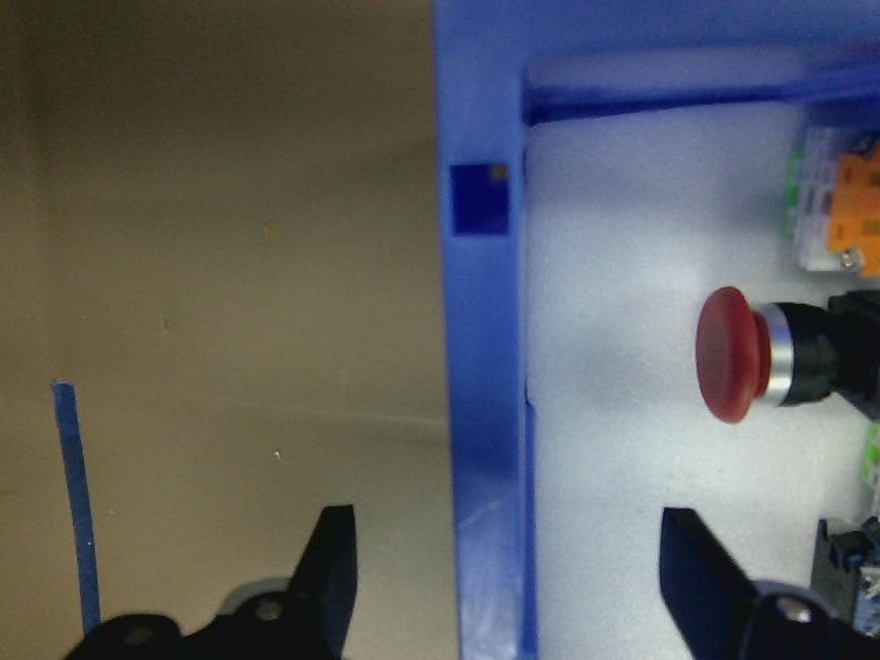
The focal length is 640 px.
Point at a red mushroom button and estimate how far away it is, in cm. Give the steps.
Position in the image: (729, 356)
Edge pixels: (724, 288), (732, 422)
Apparent span = √((732 − 724)² + (422 − 288)²) = 134 px
Real span ≈ 3.7 cm
Depth = focal length × real span ÷ apparent span = 640 × 3.7 ÷ 134 = 17.7 cm
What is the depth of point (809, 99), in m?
0.178
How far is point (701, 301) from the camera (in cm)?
20.0
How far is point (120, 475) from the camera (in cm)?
27.2
